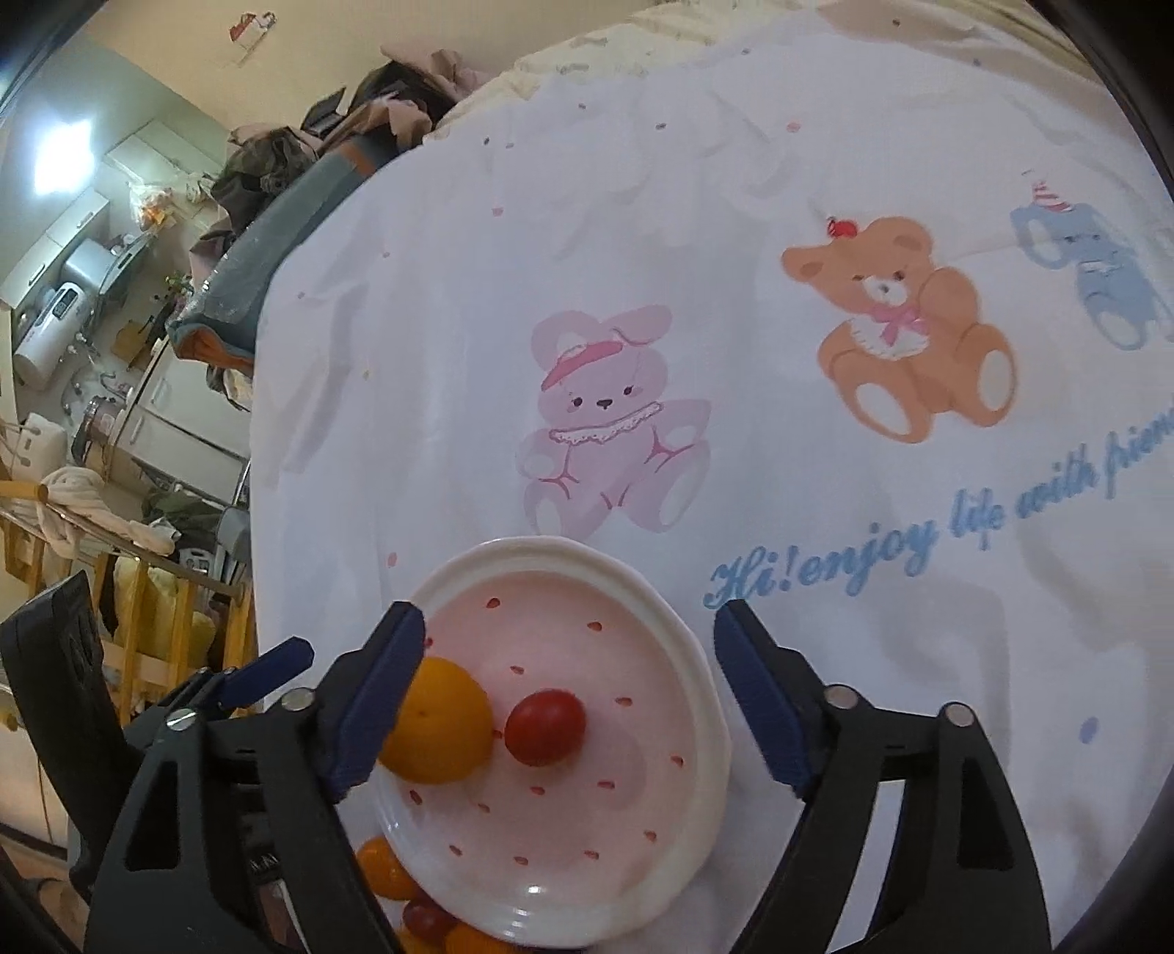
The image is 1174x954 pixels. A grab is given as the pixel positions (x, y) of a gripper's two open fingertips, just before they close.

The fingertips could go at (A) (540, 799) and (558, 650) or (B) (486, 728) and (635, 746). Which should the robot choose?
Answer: A

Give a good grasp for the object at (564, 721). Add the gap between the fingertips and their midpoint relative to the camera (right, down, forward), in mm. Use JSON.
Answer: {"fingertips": [[543, 669], [564, 786]], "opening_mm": 56, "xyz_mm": [-7, 107, 181]}

